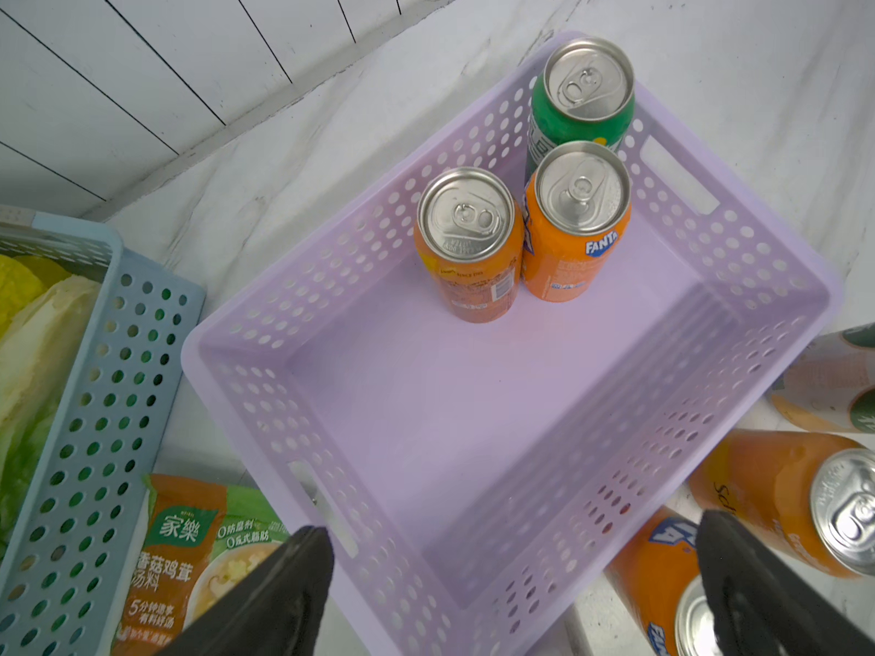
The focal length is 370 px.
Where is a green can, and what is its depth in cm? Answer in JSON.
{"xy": [585, 83], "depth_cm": 21.7}
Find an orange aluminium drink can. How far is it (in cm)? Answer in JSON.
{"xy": [468, 235], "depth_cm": 20.0}
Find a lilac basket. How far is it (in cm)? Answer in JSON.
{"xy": [494, 447], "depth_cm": 28.5}
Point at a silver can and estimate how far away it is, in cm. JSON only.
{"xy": [865, 507], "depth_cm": 17.5}
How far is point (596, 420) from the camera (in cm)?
28.9
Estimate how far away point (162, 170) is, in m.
0.343
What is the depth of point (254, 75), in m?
0.341
